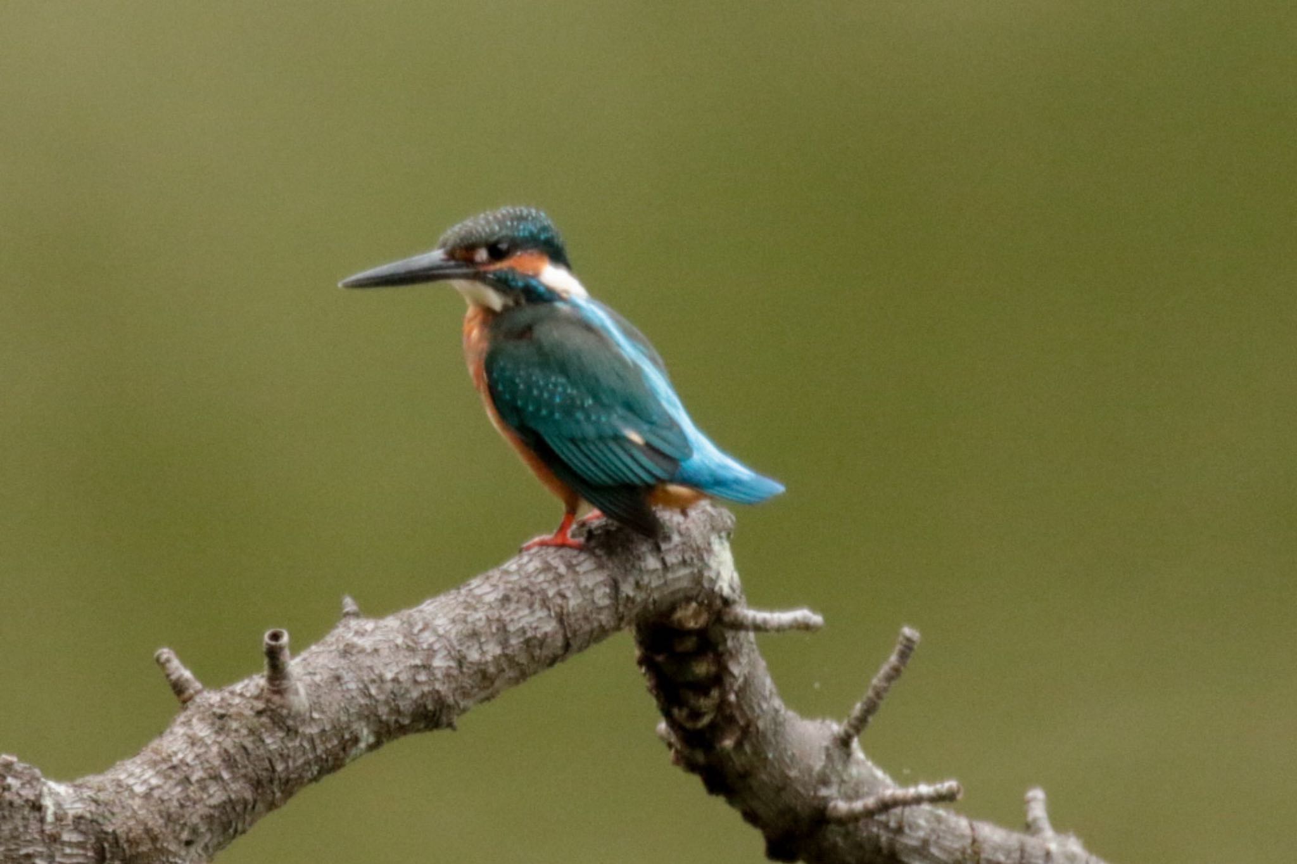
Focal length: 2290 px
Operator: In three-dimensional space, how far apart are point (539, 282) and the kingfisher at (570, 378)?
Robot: Approximately 41 millimeters.
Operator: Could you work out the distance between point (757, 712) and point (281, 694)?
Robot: Approximately 199 millimeters.
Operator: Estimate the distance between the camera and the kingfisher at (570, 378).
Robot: Approximately 682 millimeters.
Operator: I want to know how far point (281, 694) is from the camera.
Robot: Approximately 560 millimeters.
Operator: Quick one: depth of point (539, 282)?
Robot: Approximately 707 millimeters.
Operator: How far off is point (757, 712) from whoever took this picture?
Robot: Approximately 714 millimeters.
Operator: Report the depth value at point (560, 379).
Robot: Approximately 682 millimeters.
